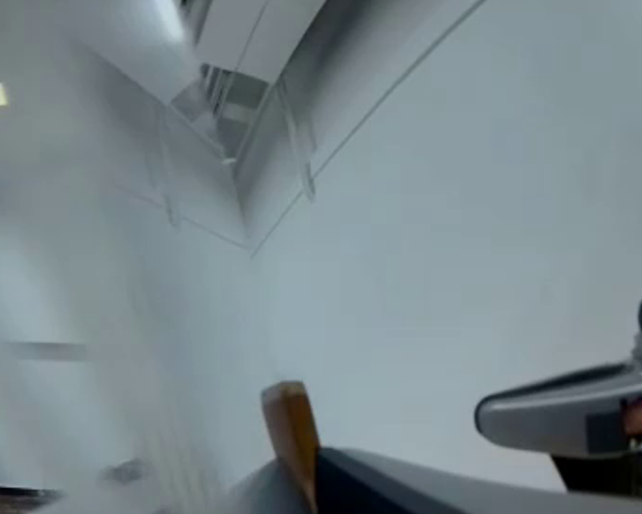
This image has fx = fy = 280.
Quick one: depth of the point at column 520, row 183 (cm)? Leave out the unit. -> 61.1
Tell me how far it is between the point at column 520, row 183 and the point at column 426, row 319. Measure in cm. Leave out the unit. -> 42.7
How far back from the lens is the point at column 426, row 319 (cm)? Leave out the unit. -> 78.4
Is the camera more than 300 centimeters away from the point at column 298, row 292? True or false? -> False.
